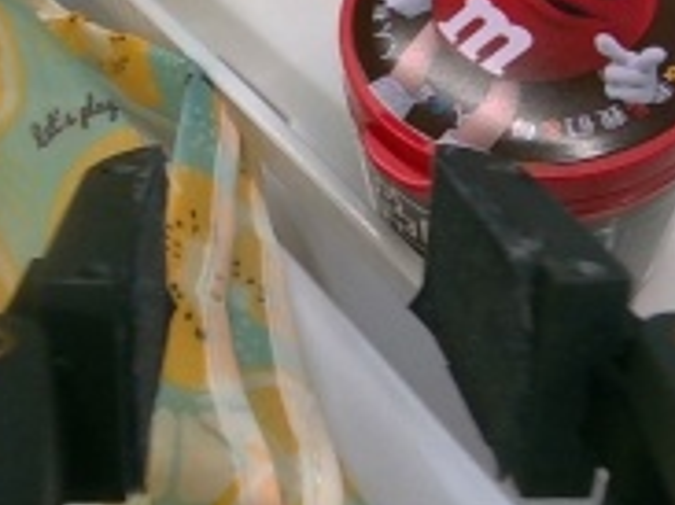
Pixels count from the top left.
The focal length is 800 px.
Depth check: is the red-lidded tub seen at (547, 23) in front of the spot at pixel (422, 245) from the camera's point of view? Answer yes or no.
Yes
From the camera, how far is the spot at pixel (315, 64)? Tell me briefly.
226 mm.
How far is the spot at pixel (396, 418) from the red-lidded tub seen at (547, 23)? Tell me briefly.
Just about 95 mm.
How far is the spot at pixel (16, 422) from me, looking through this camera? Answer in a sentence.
It's 60 mm away.
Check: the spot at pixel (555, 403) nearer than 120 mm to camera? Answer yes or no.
Yes
